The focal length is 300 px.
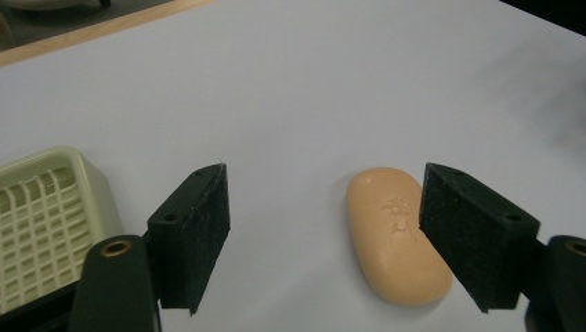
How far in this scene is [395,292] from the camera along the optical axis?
169mm

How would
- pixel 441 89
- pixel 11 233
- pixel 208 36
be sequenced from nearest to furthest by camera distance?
pixel 11 233 < pixel 441 89 < pixel 208 36

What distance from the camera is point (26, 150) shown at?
0.25 meters

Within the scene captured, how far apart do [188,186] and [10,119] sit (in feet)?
0.95

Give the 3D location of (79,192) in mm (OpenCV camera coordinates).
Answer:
(-133, 17, 186)

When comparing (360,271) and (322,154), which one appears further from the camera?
(322,154)

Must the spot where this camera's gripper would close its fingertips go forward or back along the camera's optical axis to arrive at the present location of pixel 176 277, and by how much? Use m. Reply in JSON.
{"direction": "back", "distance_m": 0.045}

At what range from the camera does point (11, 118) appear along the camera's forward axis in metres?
0.27

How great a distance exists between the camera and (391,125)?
0.26 m

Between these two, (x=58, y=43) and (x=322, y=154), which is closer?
(x=322, y=154)

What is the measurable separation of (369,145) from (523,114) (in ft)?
0.50

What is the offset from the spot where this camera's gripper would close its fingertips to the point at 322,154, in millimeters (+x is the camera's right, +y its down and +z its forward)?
(14, -17, 132)

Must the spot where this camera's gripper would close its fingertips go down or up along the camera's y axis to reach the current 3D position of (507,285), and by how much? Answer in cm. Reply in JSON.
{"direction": "down", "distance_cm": 2.0}

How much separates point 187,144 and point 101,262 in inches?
7.81

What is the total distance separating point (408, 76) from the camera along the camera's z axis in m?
0.30

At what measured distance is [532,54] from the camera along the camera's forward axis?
0.33 metres

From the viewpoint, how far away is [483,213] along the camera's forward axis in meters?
0.07

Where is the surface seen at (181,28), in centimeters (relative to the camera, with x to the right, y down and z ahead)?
(-13.0, -16.1, 34.9)

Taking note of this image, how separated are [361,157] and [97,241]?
0.19 m

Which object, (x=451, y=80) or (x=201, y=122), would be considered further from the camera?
(x=451, y=80)

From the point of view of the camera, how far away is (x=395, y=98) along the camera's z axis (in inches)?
11.16

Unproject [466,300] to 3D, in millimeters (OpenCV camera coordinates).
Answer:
(105, 82, 181)

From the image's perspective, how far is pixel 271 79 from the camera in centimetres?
29.8

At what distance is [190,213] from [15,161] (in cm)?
20.5

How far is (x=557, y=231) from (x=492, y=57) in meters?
0.20

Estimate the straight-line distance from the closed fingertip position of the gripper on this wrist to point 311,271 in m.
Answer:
0.10

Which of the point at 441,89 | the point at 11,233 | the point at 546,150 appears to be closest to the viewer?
the point at 11,233
